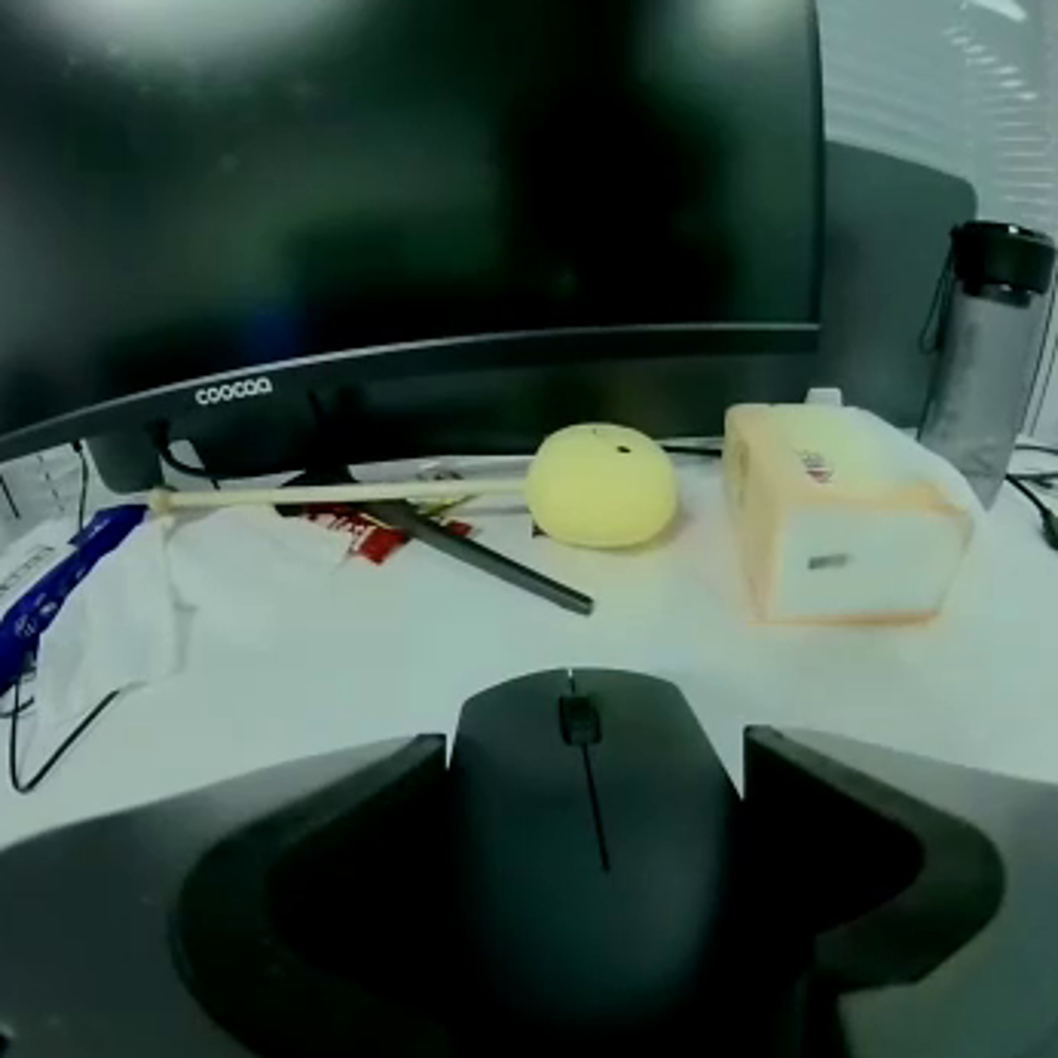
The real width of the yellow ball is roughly 79 millimeters.
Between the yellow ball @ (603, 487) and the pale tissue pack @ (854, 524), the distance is 119 millimeters.
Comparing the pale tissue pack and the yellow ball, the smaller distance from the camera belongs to the pale tissue pack.
